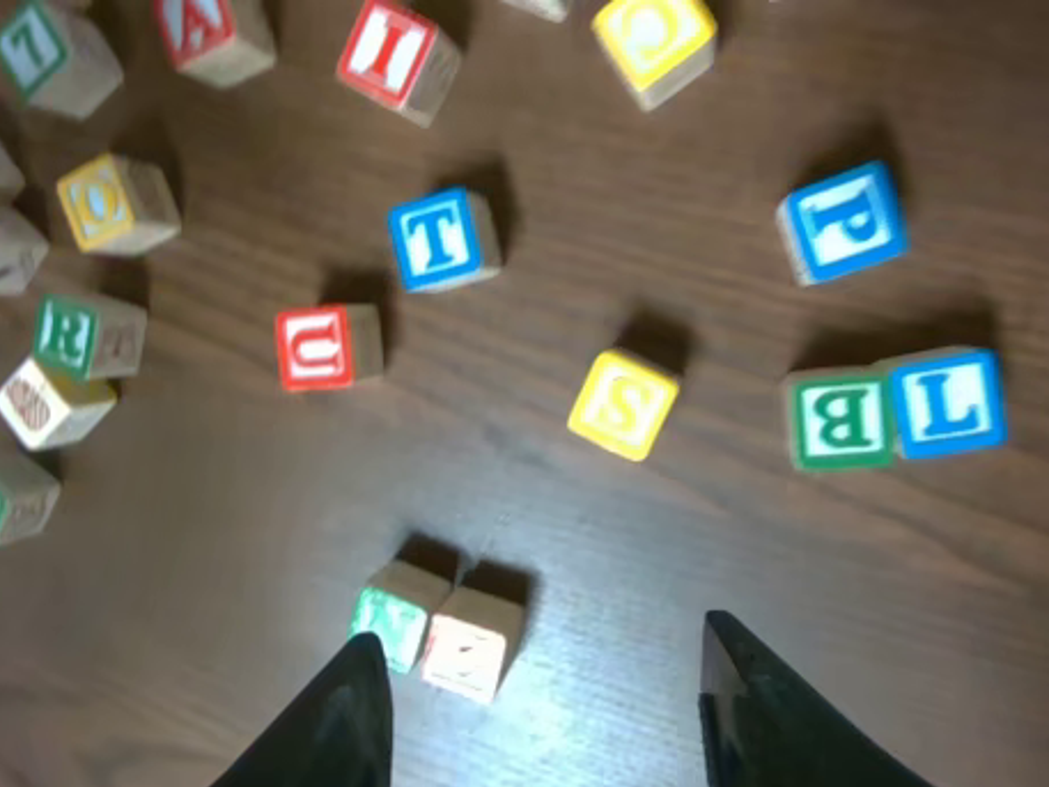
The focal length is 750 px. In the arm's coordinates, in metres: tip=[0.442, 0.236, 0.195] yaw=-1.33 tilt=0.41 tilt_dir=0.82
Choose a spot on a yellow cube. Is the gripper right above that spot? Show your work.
Yellow cube: pixel (618, 414)
Going straight down, the gripper lands at: (647, 457)
Error right in the image ≈ -0.008 m
Error up in the image ≈ 0.019 m
Image right, in the arm's axes = (cos(yaw), sin(yaw)) = (cos(-1.33), sin(-1.33)) = (0.238, -0.971)
Image up, in the arm's axes = (-sin(yaw), cos(yaw)) = (0.971, 0.238)
Move = error right × image right + error up × image up = -0.008 × (0.238, -0.971) + 0.019 × (0.971, 0.238) = (0.017, 0.012) m
Target = tip + move = (0.442, 0.236) + (0.017, 0.012) = (0.459, 0.248) m
Distance to move = √(0.017² + 0.012²) = 0.021 m
Lined up (within 0.02 m)? 0.021 ≥ 0.02, so no
